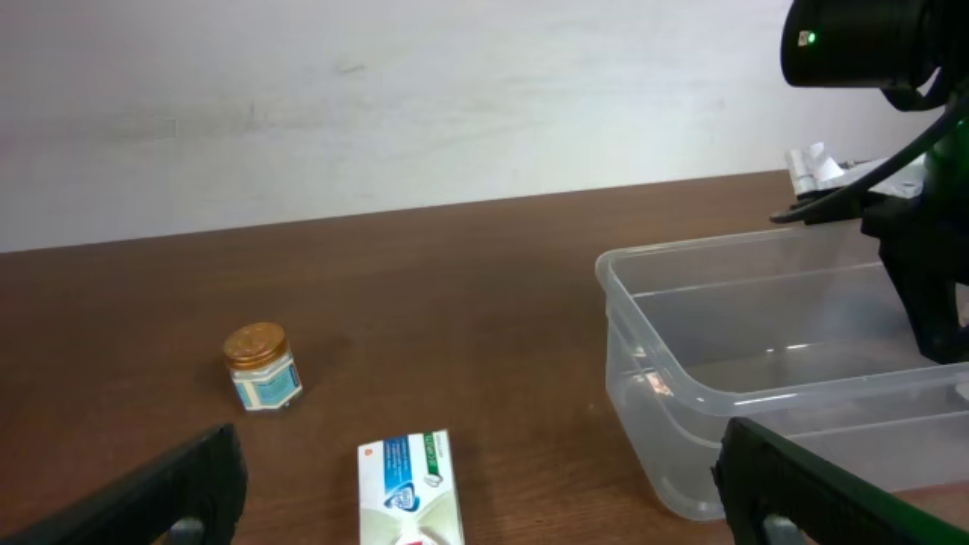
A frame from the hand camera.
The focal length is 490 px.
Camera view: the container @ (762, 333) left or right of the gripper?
Right
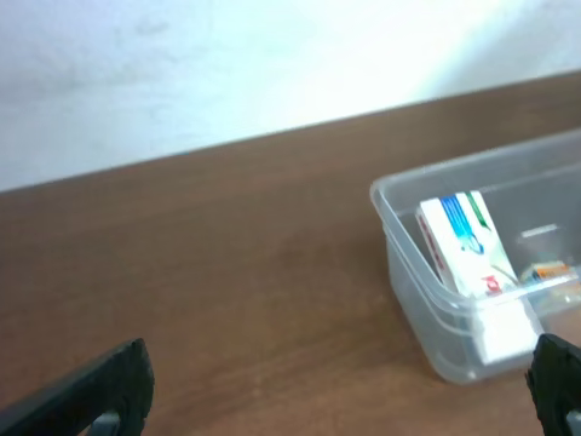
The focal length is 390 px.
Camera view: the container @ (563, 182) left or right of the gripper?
Right
